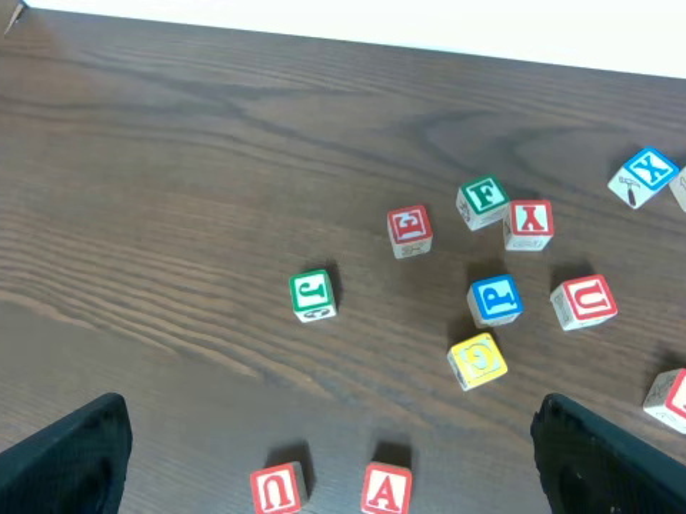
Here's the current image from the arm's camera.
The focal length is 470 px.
A vertical partition drawn in the image halfway between the block at x=685, y=400 and the yellow-topped cube at x=475, y=357 splits the picture in two. Which part holds the block at x=685, y=400: left or right? Answer: Right
If a scanner bar swept this photo starting at its right side, which would it pass over sooner, the yellow-topped cube at x=475, y=357 or the block at x=685, y=400? Answer: The block
